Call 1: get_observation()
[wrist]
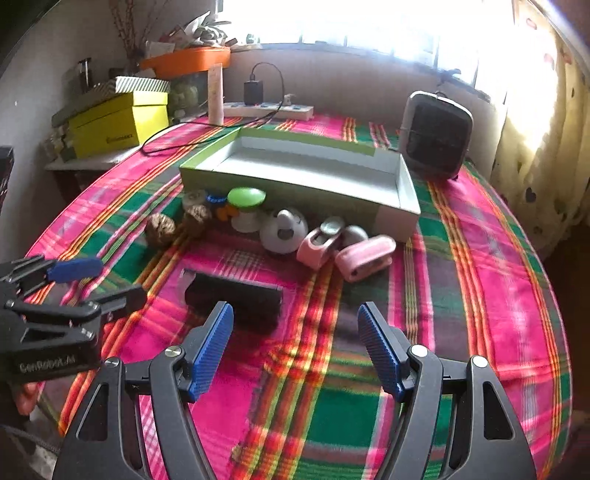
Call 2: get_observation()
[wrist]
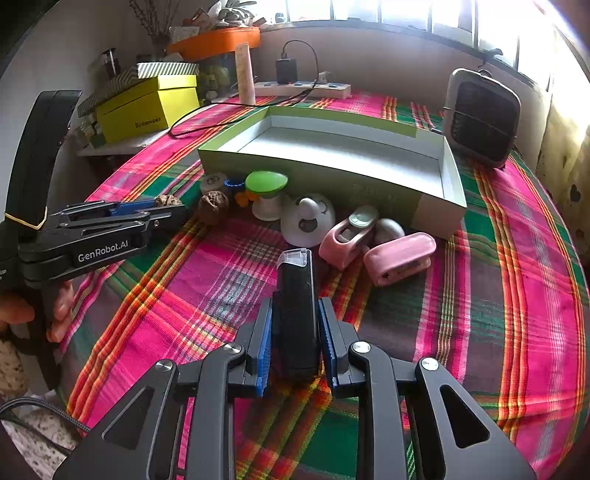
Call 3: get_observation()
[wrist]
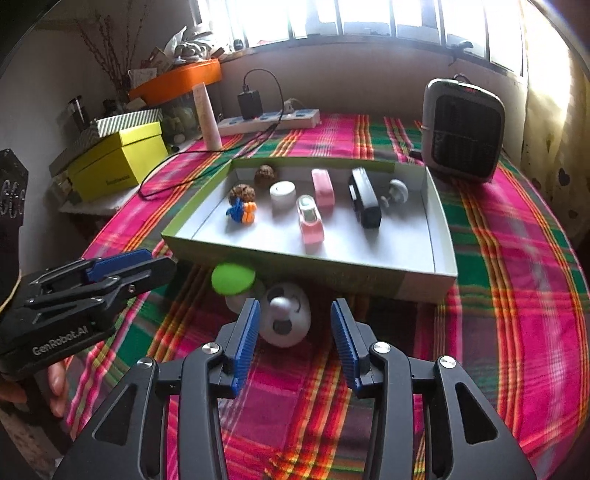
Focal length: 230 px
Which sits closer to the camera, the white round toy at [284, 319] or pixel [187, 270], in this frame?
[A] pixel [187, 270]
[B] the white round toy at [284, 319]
B
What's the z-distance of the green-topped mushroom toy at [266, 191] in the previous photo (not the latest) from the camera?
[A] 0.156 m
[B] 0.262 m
A
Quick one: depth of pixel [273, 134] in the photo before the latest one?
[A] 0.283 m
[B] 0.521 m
A
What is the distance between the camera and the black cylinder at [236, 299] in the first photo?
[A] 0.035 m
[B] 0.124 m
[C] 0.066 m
B
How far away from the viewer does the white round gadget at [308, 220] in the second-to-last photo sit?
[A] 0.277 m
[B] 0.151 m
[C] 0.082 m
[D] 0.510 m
B
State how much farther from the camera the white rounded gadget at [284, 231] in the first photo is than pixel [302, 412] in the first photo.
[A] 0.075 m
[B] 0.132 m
A
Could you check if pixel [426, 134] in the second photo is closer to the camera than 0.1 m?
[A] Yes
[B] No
B
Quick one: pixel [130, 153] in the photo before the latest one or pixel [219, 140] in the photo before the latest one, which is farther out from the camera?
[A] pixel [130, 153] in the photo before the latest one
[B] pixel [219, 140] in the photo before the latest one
A
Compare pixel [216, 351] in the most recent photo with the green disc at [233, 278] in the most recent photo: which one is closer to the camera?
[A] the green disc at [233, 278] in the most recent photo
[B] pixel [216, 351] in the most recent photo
B
